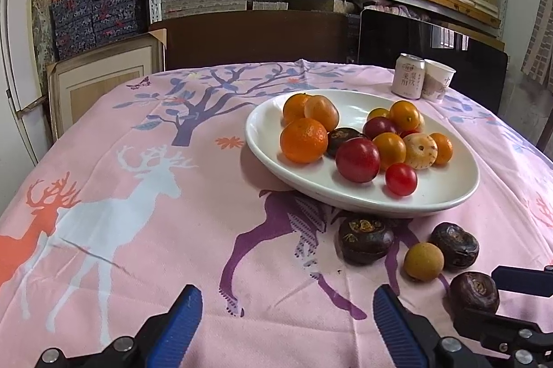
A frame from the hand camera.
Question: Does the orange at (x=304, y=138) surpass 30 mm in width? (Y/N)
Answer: Y

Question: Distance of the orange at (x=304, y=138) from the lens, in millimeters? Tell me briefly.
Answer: 243 mm from the camera.

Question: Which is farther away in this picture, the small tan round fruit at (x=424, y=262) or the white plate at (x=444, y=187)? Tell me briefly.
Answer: The white plate is farther.

